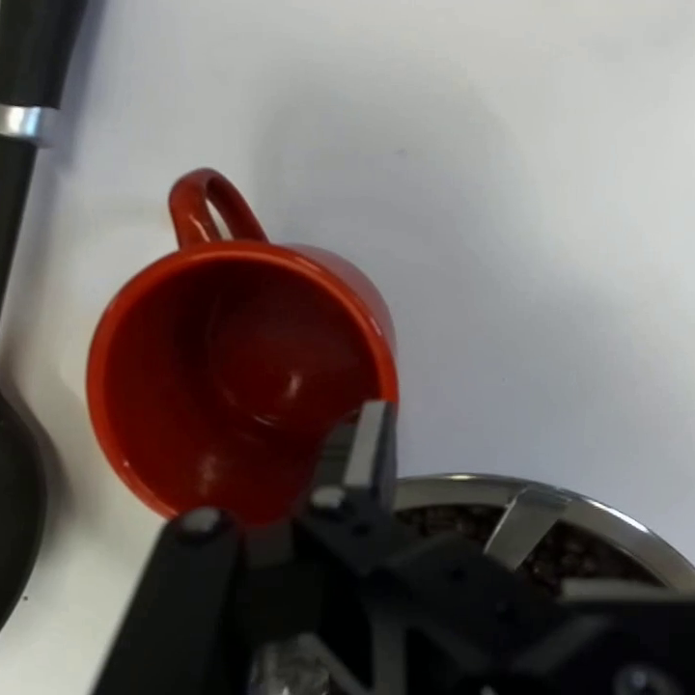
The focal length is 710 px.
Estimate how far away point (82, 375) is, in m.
0.293
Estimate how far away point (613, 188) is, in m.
0.274
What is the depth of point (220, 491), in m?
0.231
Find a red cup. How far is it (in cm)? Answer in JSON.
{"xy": [240, 376], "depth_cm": 28.7}
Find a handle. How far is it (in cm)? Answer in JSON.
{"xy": [523, 529], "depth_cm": 28.2}
